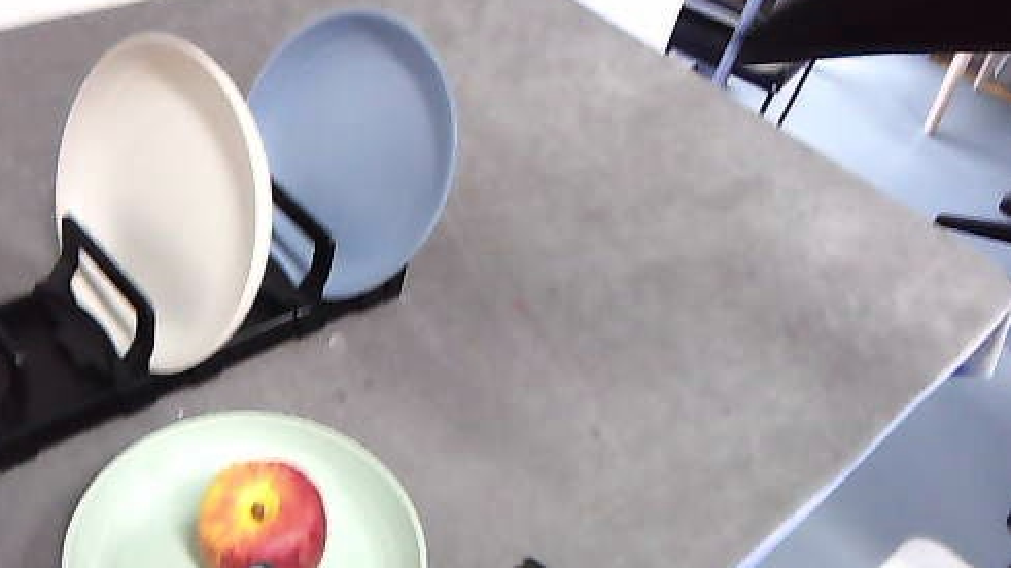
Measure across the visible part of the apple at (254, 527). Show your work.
Physical span ≈ 6.9 cm
Endpoints: (198, 527), (326, 527)
Span in the image = 326 - 198 = 128 px
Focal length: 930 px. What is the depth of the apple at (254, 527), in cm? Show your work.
Depth = focal length × physical span / span in the image = 930 × 6.9 / 128 = 50.1 cm
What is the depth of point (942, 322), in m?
0.83
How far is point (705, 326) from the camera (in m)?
0.77
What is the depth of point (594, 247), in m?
0.81
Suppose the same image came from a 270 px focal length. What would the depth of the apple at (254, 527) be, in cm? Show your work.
Depth = focal length × physical span / span in the image = 270 × 6.9 / 128 = 14.6 cm
